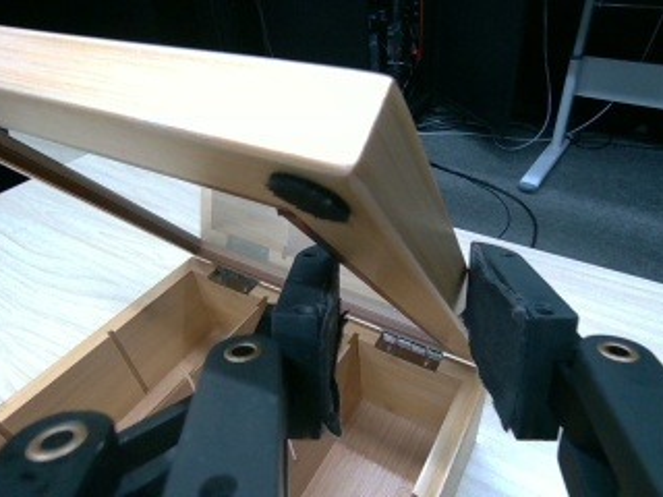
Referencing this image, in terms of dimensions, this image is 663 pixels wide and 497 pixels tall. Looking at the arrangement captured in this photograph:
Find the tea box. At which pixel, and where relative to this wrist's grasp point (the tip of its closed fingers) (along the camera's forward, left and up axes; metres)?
(164, 342), offset (0.219, 0.136, -0.061)

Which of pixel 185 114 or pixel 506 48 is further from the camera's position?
pixel 506 48

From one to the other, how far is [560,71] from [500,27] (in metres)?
0.411

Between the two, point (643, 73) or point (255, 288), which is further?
point (643, 73)

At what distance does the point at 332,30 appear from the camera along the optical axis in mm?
1562

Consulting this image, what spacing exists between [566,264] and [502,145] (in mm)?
1752

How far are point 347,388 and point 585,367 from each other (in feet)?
0.773

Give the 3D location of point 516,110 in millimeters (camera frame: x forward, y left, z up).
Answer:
(2159, -918, 683)

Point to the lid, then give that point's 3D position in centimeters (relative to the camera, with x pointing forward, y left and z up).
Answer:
[187,114], at (5.9, 1.8, 1.7)

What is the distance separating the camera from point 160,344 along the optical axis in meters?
0.328

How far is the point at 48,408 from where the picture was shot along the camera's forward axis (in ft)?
0.886

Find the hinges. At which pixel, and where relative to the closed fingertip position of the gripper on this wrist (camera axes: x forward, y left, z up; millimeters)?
[409, 348], offset (146, -28, -52)

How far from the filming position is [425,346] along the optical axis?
25.6cm

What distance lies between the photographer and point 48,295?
44.1cm

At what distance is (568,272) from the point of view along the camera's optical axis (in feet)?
1.324

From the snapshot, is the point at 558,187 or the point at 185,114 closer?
the point at 185,114

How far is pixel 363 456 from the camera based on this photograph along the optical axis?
0.286 metres

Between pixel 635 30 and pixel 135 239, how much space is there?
1.886 meters

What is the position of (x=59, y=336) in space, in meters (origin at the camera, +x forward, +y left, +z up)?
(0.399, 0.230, -0.075)

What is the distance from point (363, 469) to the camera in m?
0.281
